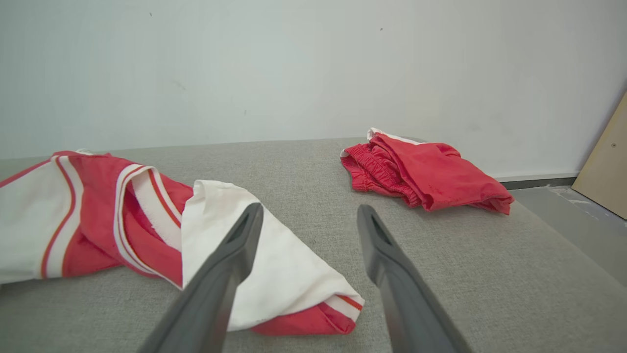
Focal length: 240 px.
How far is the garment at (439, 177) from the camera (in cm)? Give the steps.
Real size ≈ 20.2 cm
Endpoints: (340, 156), (509, 193)
Apparent size = √((509 - 340)² + (193 - 156)²) = 173 px
Depth = focal length × real size / apparent size = 240 × 20.2 / 173 = 28.0 cm
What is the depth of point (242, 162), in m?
0.360
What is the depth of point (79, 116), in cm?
65.3
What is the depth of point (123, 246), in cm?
17.3
